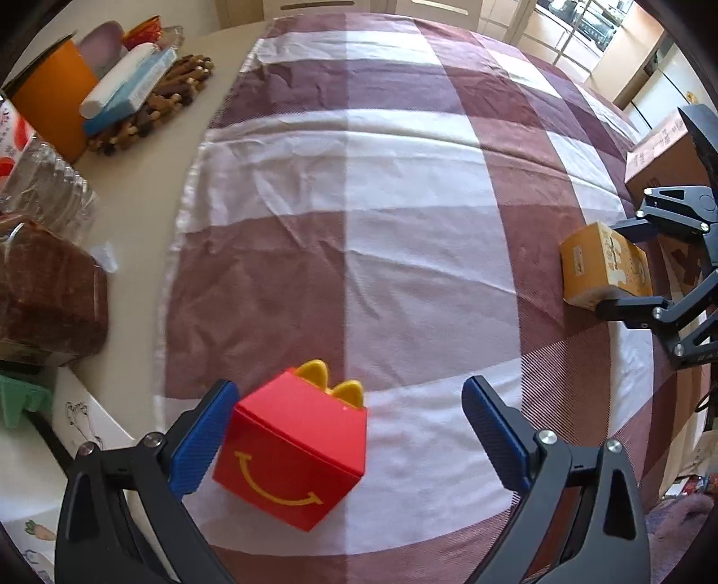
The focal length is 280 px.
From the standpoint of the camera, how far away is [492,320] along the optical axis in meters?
0.146

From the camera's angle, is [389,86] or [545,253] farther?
[389,86]

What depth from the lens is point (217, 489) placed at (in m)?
0.115

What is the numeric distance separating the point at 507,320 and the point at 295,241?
0.133m

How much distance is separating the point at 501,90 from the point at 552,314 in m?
0.258

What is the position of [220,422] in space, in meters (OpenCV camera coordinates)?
(-0.048, 0.045, 0.086)

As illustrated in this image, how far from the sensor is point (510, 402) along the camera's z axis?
0.444 ft

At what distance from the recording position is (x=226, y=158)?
16.4 centimetres

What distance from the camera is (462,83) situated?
0.672 feet

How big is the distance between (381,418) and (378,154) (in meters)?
0.164

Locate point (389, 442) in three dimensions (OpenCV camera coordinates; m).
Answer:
(0.019, 0.073, 0.128)

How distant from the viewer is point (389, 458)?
126 millimetres

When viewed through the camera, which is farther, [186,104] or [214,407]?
[186,104]

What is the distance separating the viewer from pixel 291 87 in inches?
7.36

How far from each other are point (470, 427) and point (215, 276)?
0.167m

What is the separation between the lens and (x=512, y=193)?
17.0cm

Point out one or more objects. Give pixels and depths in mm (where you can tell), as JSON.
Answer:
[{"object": "orange container", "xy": [50, 103]}, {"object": "plastic bottle", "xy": [41, 175]}, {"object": "cardboard box", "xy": [660, 148]}, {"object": "yellow smile", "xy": [270, 496], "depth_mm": 85}]

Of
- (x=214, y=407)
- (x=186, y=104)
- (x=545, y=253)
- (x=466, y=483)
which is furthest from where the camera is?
(x=186, y=104)
